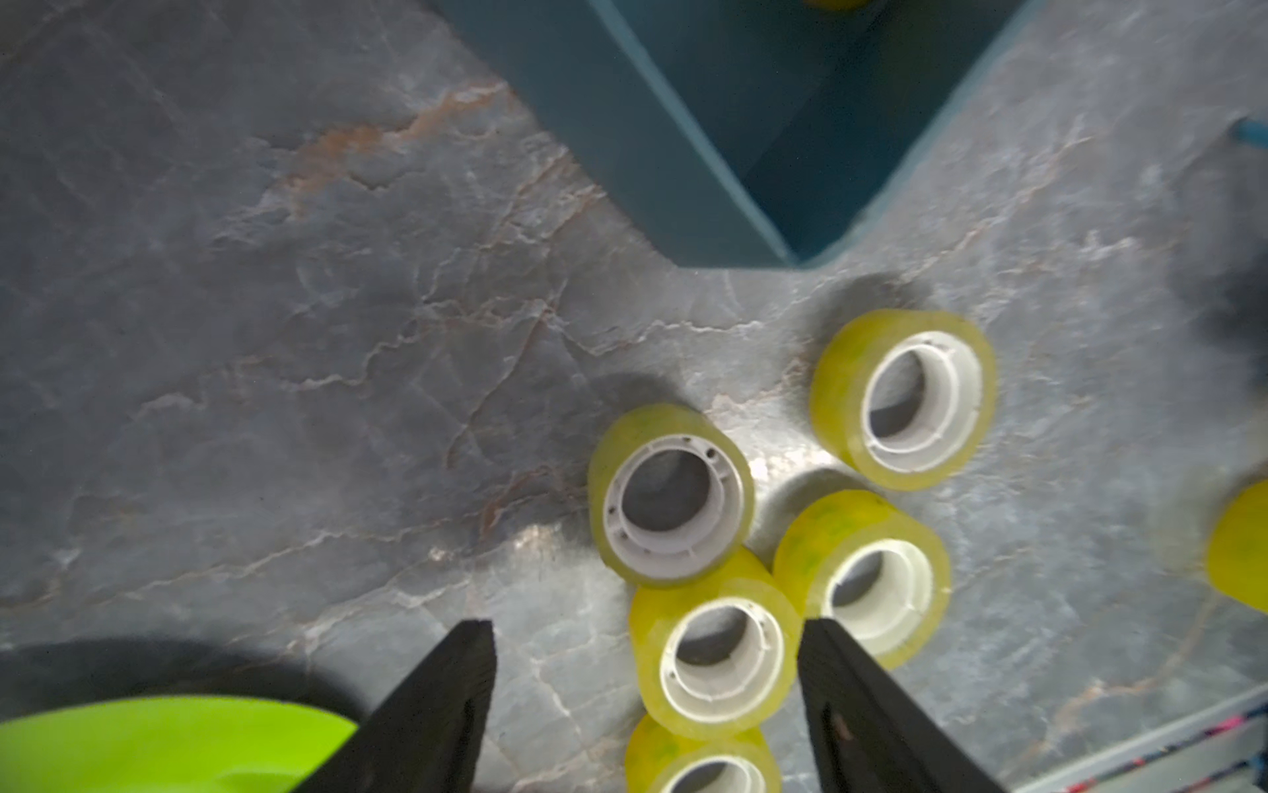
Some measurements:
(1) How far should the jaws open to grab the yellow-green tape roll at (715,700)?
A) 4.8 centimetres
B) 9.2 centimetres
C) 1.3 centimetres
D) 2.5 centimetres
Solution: A) 4.8 centimetres
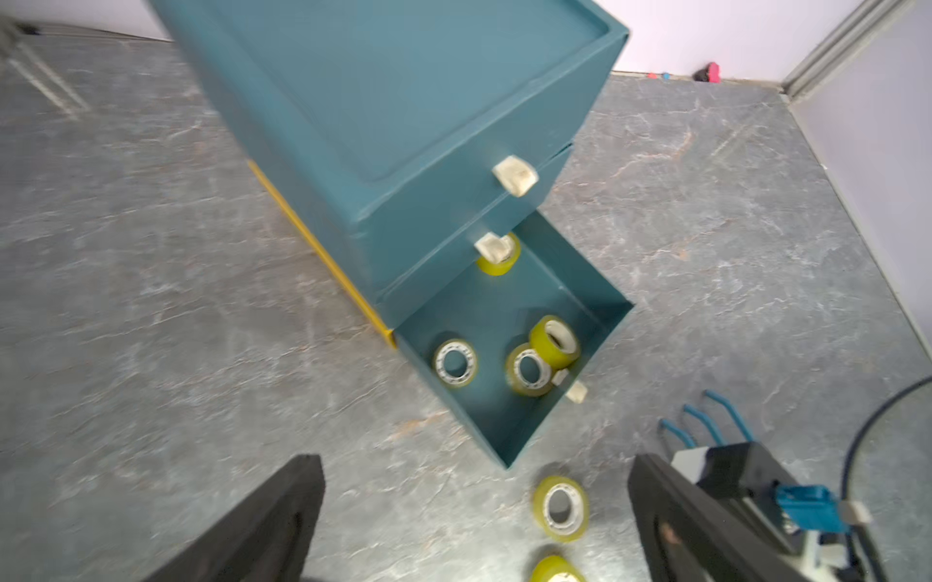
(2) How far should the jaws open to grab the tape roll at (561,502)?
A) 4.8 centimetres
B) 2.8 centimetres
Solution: A) 4.8 centimetres
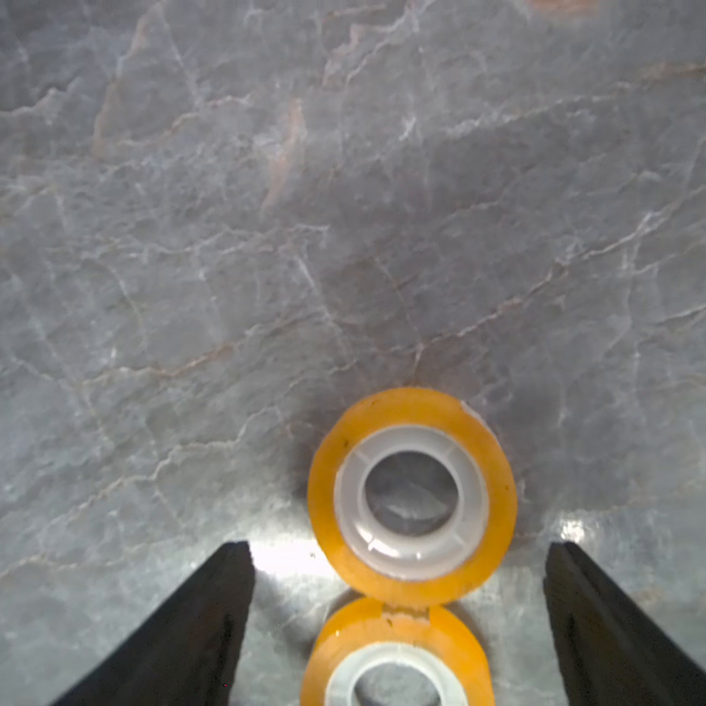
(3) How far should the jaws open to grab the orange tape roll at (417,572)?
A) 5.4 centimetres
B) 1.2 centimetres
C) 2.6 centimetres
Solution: A) 5.4 centimetres
